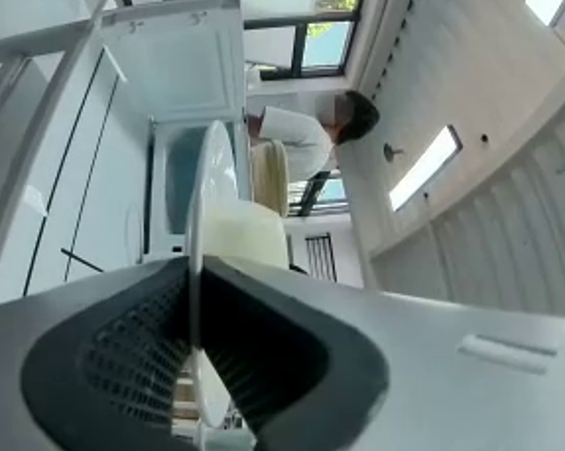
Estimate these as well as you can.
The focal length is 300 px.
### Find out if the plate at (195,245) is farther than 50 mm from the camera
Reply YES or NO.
YES

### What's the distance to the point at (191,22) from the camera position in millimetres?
355

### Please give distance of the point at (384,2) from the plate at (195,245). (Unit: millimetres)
3433

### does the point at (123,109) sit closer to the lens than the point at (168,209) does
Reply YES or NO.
YES

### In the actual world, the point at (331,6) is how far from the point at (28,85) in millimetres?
3336

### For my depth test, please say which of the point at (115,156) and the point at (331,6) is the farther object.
point at (331,6)

